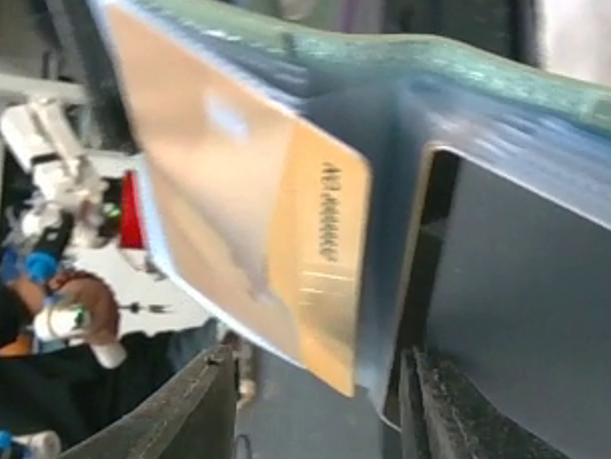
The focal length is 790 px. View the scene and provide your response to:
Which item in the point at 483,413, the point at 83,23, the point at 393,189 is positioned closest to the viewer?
the point at 483,413

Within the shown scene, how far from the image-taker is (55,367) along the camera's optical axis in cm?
116.0

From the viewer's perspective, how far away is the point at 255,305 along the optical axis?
16.8cm

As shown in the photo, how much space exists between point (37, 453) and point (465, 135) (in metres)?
1.05

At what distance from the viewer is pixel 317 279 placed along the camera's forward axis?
0.480 feet

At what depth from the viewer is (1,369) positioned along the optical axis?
1135mm

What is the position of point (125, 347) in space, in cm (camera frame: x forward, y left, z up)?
(125.6, 28.4, -18.8)

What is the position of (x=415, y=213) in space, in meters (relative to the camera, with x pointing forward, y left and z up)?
(0.128, -0.018, 0.003)

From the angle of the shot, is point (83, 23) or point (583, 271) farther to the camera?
point (83, 23)

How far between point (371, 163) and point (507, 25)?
0.23 meters

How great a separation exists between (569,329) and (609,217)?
2.3 centimetres

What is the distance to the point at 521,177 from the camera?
0.369 ft

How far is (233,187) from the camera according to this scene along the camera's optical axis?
0.474 feet

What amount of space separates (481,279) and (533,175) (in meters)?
0.02

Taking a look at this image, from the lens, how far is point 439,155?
120mm

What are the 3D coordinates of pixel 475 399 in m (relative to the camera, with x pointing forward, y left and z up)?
(0.112, -0.025, -0.025)

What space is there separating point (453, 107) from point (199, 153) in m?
0.05

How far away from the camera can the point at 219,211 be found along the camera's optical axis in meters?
0.15

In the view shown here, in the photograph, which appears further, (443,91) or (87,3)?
(87,3)

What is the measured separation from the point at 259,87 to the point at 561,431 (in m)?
0.08

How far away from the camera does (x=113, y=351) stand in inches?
48.04

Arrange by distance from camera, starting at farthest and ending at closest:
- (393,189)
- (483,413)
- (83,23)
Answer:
(83,23), (393,189), (483,413)

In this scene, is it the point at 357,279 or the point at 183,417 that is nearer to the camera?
the point at 183,417
